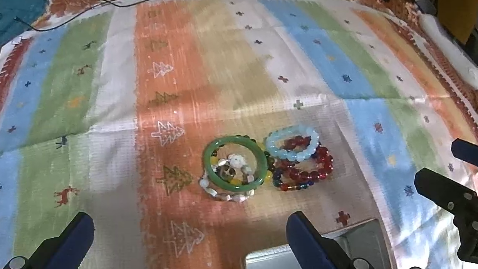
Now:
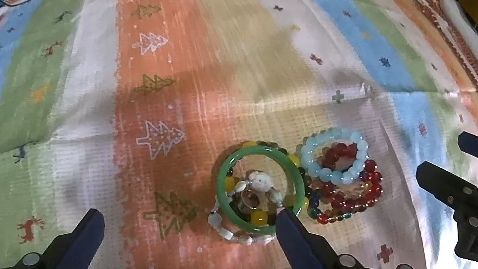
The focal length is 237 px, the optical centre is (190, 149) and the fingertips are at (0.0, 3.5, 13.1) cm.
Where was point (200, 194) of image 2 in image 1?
[194, 167]
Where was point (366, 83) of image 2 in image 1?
[323, 94]
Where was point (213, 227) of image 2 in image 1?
[203, 188]
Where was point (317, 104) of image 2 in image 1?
[281, 110]
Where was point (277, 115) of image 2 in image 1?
[250, 118]
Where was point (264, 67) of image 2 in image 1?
[242, 86]
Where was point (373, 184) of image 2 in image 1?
[325, 163]
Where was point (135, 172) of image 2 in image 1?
[150, 153]
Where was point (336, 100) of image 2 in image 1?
[297, 107]
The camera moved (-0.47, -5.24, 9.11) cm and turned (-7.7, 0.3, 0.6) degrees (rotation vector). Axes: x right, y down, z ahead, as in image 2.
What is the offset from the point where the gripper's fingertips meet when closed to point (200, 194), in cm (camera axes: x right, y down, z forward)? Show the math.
Same point in image 1: (194, 167)
Lens distortion: small
With the camera's turn undone = (194, 167) rotated by (7.7, -0.3, -0.6) degrees = (193, 135)
Shift in y = 135 - 194 = -59 px
Pixels from centre = 135 - 149 = -14 px
Depth = (focal length × move down - pixels from centre × move ahead) / shift = (237 × (-5.24) - (-14) × 9.11) / (-59) = (-1241.88 - (-127.54)) / (-59) = -1114.34 / (-59) = 18.9 cm
Right of the camera = (x - centre x) × depth / focal length = (200 - 190) × 18.9 / 237 = 0.8 cm
Down from the camera = (y - centre y) × depth / focal length = (194 - 149) × 18.9 / 237 = 3.6 cm
From the fingertips = (right, down, depth) - fingertips = (0.8, 3.6, 18.9) - (0.0, 3.5, 13.1) = (0.8, 0.1, 5.8) cm
Between the fingers? no
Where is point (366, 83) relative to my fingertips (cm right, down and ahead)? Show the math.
Same point in image 1: (323, 94)
Lens distortion: too large to triangulate
Estimated depth ≈ 22.0 cm
Right of the camera ≈ 21.3 cm
Down from the camera ≈ -7.9 cm
From the fingertips = (right, down, depth) - fingertips = (21.3, -7.9, 22.0) - (0.0, 3.5, 13.1) = (21.3, -11.4, 8.9) cm
Between the fingers? no
